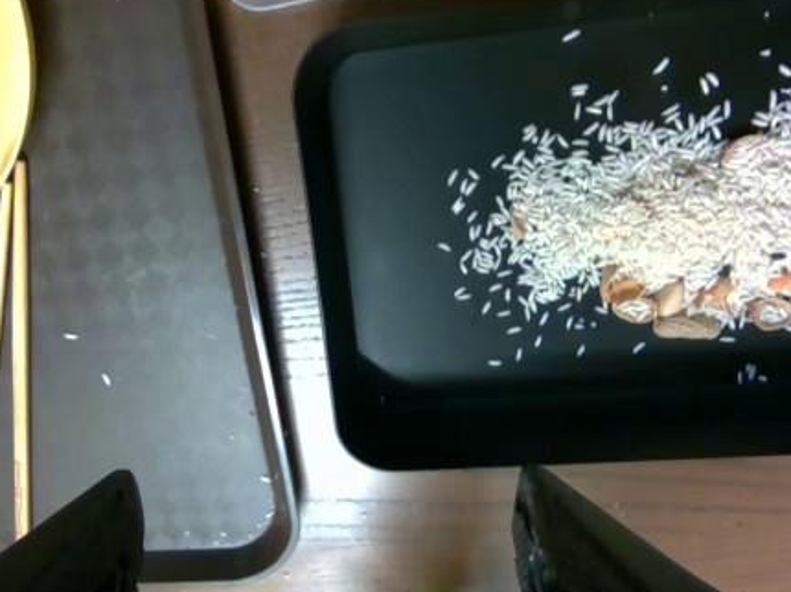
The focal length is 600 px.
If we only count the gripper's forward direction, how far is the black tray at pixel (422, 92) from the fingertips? ~187 millimeters
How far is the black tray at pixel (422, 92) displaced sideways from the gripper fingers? right: 42 millimeters
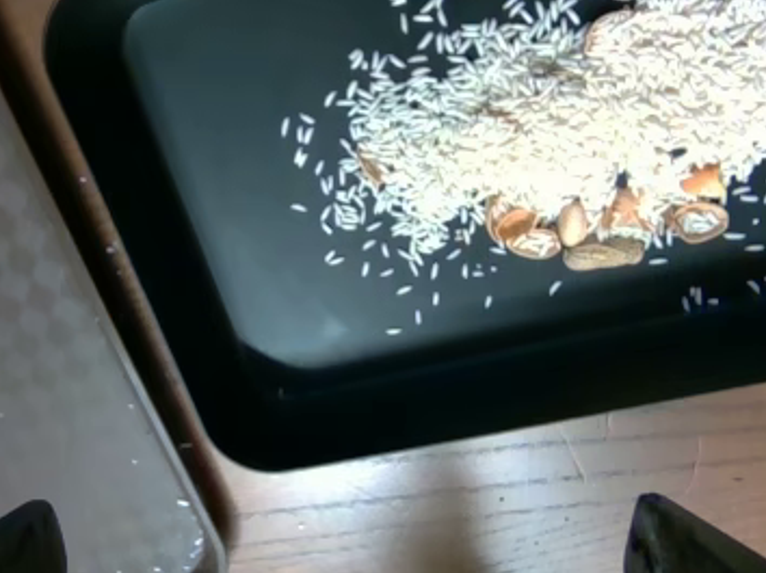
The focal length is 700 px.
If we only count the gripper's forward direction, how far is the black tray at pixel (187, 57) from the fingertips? ~195 millimeters
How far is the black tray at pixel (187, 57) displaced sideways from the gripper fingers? left: 53 millimeters
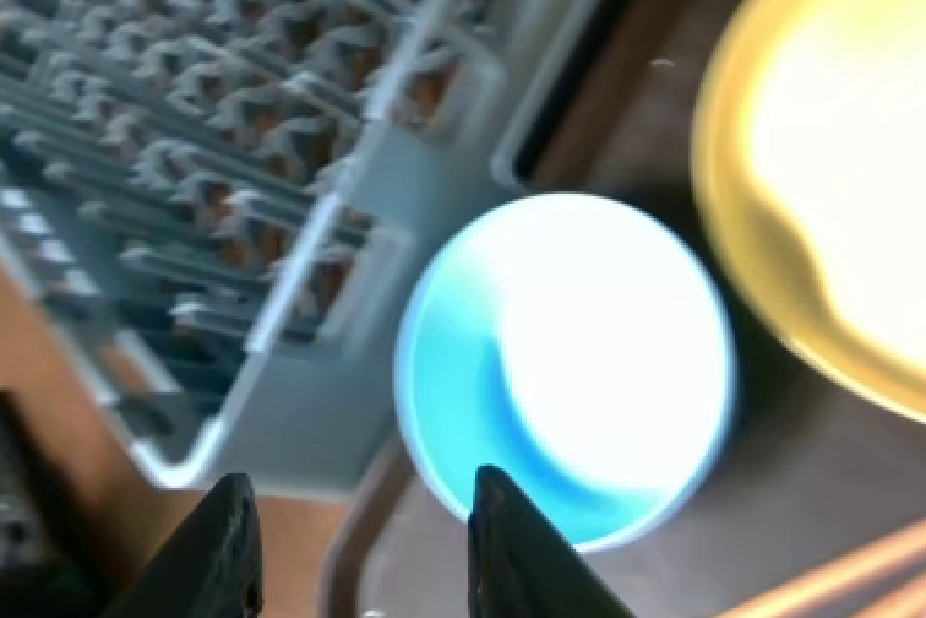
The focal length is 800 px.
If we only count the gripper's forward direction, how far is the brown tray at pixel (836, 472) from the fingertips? ~124 millimeters
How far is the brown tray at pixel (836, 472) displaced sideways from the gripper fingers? right: 152 millimeters
